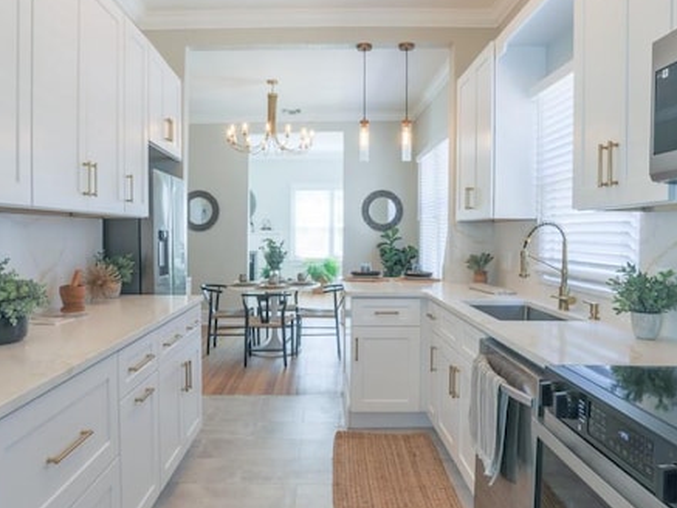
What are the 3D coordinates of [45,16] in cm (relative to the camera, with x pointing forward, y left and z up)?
(186, 109, 88)

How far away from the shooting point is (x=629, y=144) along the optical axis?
1.70m

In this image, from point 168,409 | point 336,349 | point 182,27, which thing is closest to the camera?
point 168,409

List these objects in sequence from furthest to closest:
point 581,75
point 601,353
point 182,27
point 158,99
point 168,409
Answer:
1. point 182,27
2. point 158,99
3. point 168,409
4. point 581,75
5. point 601,353

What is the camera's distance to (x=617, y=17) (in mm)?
1782

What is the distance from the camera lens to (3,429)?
1.12 metres

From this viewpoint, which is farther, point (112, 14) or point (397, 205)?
point (397, 205)

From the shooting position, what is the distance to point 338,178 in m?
11.2

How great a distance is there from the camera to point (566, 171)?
2.85 metres

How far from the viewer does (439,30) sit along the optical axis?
385 cm

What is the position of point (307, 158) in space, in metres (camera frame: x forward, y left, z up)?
(11.08, 0.68, 2.04)

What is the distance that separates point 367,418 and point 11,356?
2409mm

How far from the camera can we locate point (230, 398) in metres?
3.99

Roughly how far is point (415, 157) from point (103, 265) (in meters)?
4.97

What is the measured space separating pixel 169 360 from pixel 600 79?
2109 mm

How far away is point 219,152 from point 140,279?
4.39m

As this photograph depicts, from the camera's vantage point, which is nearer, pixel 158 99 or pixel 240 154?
pixel 158 99

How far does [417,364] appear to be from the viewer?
3.39 metres

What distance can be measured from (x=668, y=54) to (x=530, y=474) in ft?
4.04

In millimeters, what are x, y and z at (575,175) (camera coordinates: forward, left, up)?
(2052, -908, 301)

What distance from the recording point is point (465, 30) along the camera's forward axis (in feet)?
12.7

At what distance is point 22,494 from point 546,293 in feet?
8.89
